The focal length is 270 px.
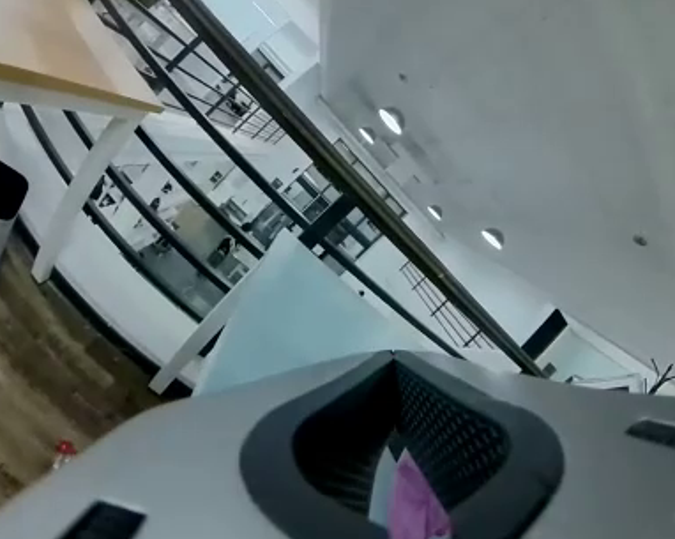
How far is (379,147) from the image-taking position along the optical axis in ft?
20.459

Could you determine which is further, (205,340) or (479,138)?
(479,138)

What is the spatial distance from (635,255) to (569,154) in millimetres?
1763

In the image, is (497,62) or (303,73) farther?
(303,73)

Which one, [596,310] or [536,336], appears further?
[536,336]

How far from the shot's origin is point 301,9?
3594mm

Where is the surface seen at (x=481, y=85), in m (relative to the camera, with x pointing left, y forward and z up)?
(-1.833, 2.623, 2.400)

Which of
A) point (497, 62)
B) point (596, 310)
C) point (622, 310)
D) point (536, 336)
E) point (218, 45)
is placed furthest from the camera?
point (536, 336)

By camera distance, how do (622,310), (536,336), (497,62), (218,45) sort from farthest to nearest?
(536,336)
(622,310)
(497,62)
(218,45)

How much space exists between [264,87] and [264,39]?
481.6cm

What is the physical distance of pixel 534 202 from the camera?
3450mm

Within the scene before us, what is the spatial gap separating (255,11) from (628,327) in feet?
28.430

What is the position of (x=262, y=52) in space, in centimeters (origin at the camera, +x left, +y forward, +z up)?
(161.1, 398.4, 387.8)

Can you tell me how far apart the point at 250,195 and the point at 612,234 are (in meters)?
7.719

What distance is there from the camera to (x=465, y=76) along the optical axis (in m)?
2.712

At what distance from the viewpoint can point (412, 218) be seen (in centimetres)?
774.8

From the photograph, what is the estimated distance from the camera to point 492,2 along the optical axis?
155.2 centimetres

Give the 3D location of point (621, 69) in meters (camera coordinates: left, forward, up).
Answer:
(-2.436, 1.067, 1.661)

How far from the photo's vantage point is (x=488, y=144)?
3377 millimetres

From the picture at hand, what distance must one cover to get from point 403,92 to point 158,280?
4.806 meters

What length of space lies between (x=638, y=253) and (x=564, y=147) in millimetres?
1852

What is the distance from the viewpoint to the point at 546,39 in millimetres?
1454

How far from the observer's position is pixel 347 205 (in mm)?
852
